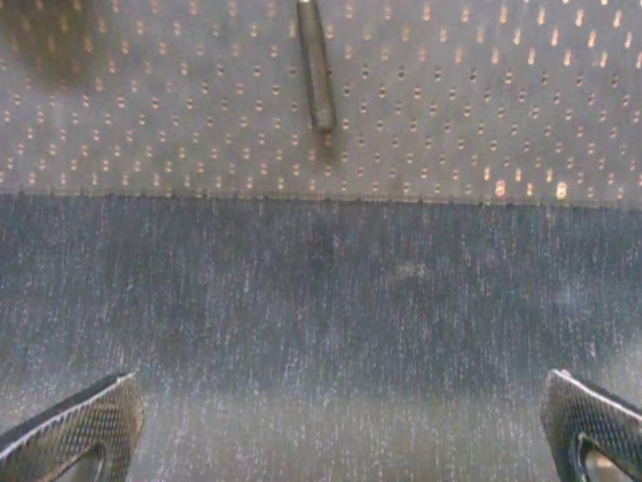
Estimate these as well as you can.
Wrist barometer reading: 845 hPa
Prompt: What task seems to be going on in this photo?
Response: Possibly reaching to pick something up

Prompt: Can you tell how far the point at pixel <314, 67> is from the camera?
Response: 0.317 meters

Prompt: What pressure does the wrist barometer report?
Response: 845 hPa

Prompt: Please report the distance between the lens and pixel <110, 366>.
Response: 0.270 meters

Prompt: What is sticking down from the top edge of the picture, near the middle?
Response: A dark, slender rod

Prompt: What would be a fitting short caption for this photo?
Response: Open gripper over a two-part grey surface

